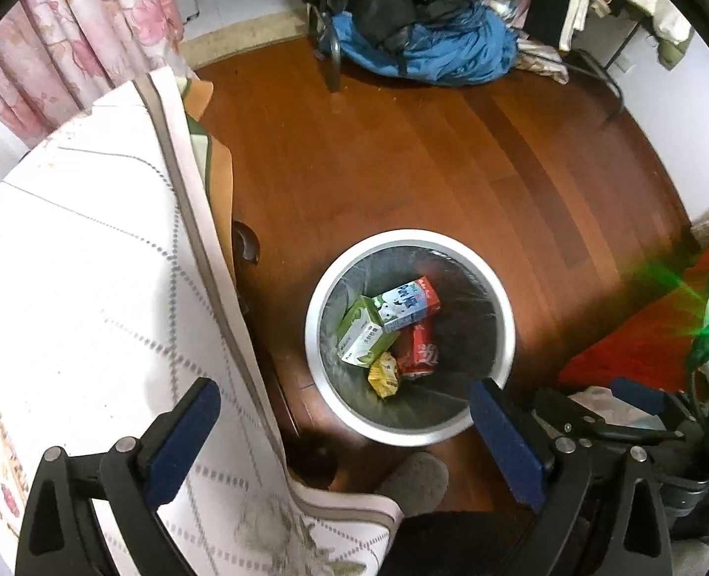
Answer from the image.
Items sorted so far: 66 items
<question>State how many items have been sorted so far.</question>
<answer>66 items</answer>
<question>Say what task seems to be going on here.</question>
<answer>The gripper seems to be putting litter into a bin or picking it out.</answer>
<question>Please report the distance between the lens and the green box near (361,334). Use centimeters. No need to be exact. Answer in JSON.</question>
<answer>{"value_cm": 44}</answer>
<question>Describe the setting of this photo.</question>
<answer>It is a lived-in room with a wooden floor, a cloth-covered surface on the left and piled fabrics at the back.</answer>
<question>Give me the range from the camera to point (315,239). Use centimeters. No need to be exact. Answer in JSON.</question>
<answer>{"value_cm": 62}</answer>
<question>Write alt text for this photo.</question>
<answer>Open gripper jaws above a round bin holding a few discarded packages and a red can, seen from above in a home.</answer>
